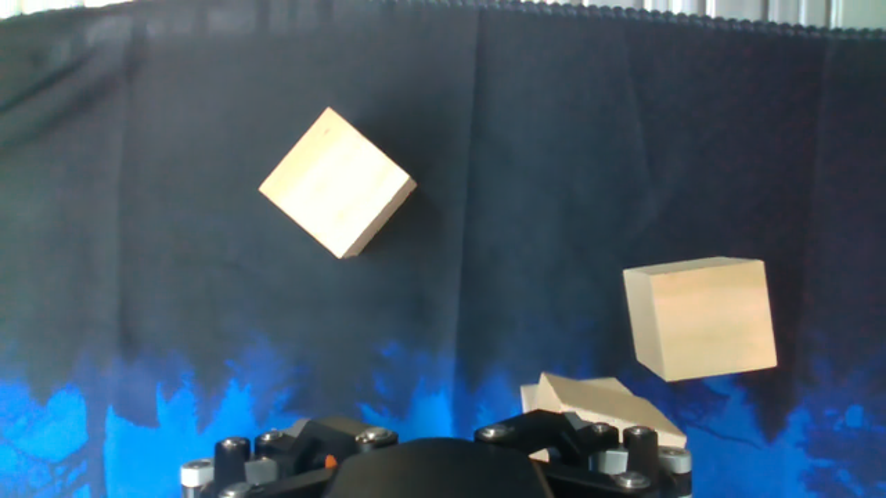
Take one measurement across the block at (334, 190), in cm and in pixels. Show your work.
Actual size ≈ 6.0 cm
Edge pixels: (302, 228), (373, 144)
Apparent size = √((373 - 302)² + (228 - 144)²) = 110 px
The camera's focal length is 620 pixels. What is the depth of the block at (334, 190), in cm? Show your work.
Depth = focal length · actual size / apparent size = 620 · 6.0 / 110 = 33.8 cm
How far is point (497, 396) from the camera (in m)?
0.403
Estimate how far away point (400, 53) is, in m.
0.399
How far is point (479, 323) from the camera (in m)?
0.402
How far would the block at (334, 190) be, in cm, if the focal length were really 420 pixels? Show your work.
Depth = focal length · actual size / apparent size = 420 · 6.0 / 110 = 22.9 cm
